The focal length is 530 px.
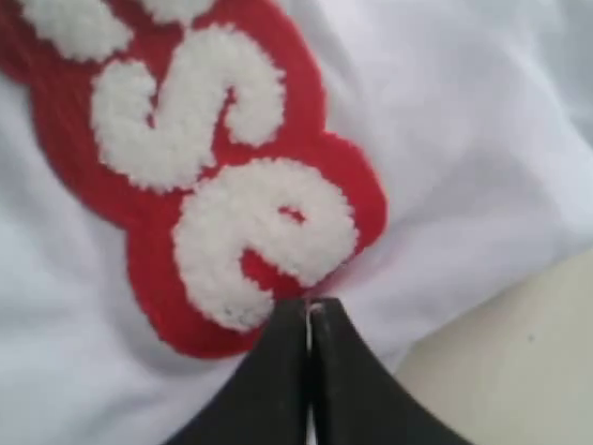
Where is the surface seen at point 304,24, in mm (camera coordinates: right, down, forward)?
(2, -59, 155)

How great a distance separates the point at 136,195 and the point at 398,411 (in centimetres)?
10.4

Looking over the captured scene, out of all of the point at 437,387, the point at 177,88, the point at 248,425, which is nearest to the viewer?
the point at 248,425

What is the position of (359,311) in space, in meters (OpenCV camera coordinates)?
(0.020, 0.028, 0.171)

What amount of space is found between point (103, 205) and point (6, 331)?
41 millimetres

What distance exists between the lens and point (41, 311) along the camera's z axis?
0.489 ft

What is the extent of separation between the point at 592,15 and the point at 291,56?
139mm

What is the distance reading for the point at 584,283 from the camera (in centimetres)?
25.4

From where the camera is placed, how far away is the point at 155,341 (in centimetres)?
16.2

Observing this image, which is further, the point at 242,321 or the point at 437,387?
the point at 437,387

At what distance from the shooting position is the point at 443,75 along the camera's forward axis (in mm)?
184

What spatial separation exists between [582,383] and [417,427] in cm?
22.6

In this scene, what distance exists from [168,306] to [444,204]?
0.317 feet

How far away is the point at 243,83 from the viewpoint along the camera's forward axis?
15.1cm

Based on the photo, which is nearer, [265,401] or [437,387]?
[265,401]

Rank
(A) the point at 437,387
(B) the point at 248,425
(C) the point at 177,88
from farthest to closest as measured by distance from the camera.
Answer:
(A) the point at 437,387, (C) the point at 177,88, (B) the point at 248,425

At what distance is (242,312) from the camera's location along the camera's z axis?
162 mm

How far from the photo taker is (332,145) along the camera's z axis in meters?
0.16

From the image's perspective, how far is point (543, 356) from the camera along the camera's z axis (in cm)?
24.3

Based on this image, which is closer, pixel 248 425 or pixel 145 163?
pixel 248 425

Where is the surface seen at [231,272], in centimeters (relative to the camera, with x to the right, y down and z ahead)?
(-1.9, 1.5, 15.9)

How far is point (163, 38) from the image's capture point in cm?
14.5

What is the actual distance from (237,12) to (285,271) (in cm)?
7.7
